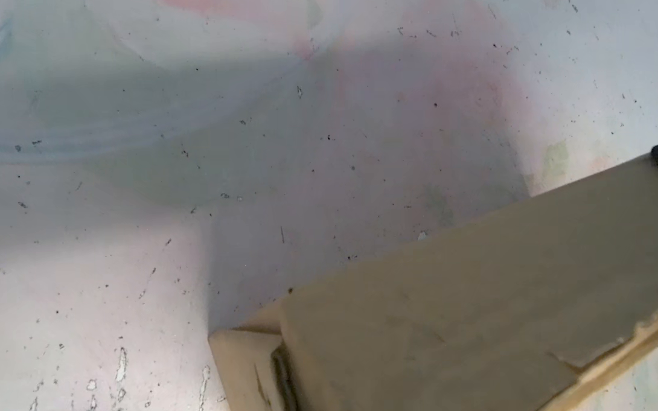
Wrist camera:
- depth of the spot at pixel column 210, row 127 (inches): 10.4
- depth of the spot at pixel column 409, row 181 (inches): 12.4
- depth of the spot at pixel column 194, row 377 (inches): 9.2
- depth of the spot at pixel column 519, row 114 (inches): 14.7
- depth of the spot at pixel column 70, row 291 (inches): 8.7
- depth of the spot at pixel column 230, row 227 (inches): 10.1
